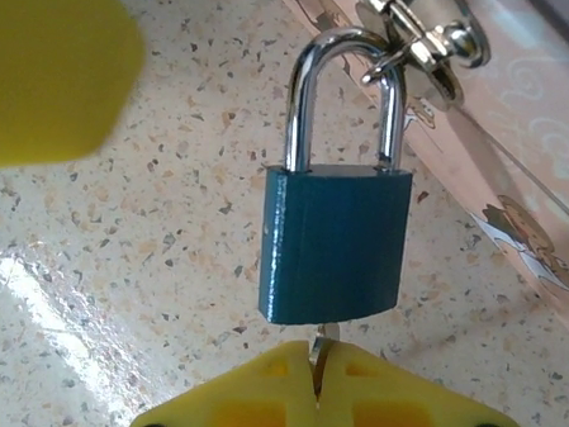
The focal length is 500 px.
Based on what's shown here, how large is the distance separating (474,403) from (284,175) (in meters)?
0.04

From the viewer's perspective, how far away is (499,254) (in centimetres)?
12.7

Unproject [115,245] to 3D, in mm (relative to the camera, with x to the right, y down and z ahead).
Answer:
(-46, 9, 140)

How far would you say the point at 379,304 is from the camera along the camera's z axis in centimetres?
8.4

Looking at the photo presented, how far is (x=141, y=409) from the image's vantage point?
0.447 ft

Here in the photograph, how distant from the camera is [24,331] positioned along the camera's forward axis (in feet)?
0.46

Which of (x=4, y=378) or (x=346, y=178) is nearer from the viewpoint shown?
(x=346, y=178)

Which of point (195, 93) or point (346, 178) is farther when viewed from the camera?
point (195, 93)

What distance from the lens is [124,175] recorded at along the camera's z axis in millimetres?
140

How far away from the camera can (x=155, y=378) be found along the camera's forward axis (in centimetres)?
13.6

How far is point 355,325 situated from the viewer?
5.16 inches

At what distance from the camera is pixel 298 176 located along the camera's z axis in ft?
0.25

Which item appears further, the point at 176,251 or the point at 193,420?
the point at 176,251

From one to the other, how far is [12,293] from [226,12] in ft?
0.33

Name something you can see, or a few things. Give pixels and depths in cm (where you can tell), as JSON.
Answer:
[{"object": "speckled table", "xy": [95, 295], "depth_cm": 14.0}, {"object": "pink box", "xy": [564, 194]}, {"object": "key", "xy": [322, 347], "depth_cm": 8.8}, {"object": "padlock", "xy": [337, 245], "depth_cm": 7.9}, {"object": "metal clasp", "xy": [420, 17]}]

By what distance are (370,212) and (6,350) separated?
4.54 inches

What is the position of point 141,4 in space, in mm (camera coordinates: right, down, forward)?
(-42, -61, 143)

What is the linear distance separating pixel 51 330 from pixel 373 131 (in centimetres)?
10.3
